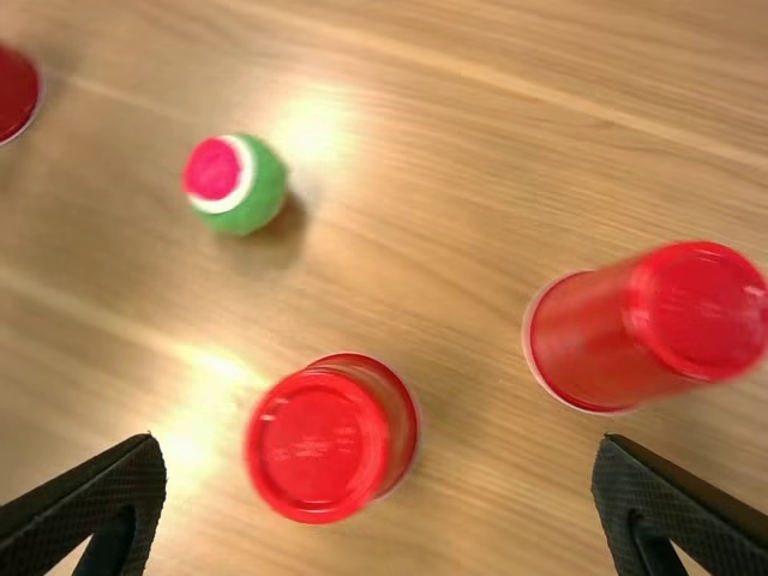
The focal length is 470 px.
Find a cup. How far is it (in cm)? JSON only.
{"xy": [639, 330], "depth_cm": 19.9}
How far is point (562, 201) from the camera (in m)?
0.33
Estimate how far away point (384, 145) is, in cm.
34.7
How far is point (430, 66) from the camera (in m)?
0.36
